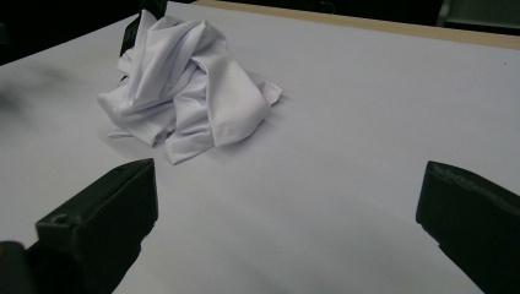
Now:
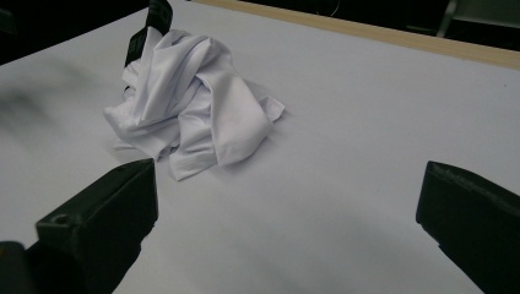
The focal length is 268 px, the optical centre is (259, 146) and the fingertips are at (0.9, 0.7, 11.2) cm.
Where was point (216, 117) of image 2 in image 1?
[213, 97]
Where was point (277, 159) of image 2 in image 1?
[276, 140]
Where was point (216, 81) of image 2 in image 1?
[212, 63]
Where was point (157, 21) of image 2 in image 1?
[152, 5]
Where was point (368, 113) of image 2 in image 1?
[367, 95]
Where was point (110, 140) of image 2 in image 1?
[106, 129]
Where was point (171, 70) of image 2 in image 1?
[165, 51]
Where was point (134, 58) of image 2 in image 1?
[129, 46]
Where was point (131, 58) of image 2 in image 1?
[126, 46]
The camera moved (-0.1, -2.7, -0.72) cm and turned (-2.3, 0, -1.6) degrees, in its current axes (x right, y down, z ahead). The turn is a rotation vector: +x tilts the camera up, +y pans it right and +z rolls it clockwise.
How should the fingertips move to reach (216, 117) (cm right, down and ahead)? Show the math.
In image 1: (213, 97)
Lens distortion: small
With the camera's turn undone = (213, 97) rotated by (2.3, 0, 1.6) degrees = (214, 85)
Parallax in y = 85 - 117 = -32 px
Pixels from centre = 85 - 146 = -61 px
Depth = (focal length * move down - pixels from centre * move ahead) / parallax = (268 * (-2.7) - (-61) * (-0.72)) / (-32) = (-723.6 - 43.92) / (-32) = -767.52 / (-32) = 24.0 cm
Right of the camera = (x - centre x) * depth / focal length = (216 - 259) * 24.0 / 268 = -3.9 cm
Down from the camera = (y - centre y) * depth / focal length = (117 - 146) * 24.0 / 268 = -2.6 cm
From the fingertips = (right, down, depth) - fingertips = (-3.9, -2.6, 24.0) - (0.9, 0.7, 11.2) = (-4.8, -3.3, 12.8) cm
Is that point where the fingertips would close? no
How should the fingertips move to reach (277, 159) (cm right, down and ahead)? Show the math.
In image 1: (276, 140)
Lens distortion: small
With the camera's turn undone = (276, 140) rotated by (2.3, 0, 1.6) degrees = (276, 130)
Parallax in y = 130 - 159 = -29 px
Pixels from centre = 130 - 146 = -16 px
Depth = (focal length * move down - pixels from centre * move ahead) / parallax = (268 * (-2.7) - (-16) * (-0.72)) / (-29) = (-723.6 - 11.52) / (-29) = -735.12 / (-29) = 25.3 cm
Right of the camera = (x - centre x) * depth / focal length = (277 - 259) * 25.3 / 268 = 1.7 cm
Down from the camera = (y - centre y) * depth / focal length = (159 - 146) * 25.3 / 268 = 1.2 cm
From the fingertips = (right, down, depth) - fingertips = (1.7, 1.2, 25.3) - (0.9, 0.7, 11.2) = (0.8, 0.5, 14.1) cm
Is that point where the fingertips would close? no
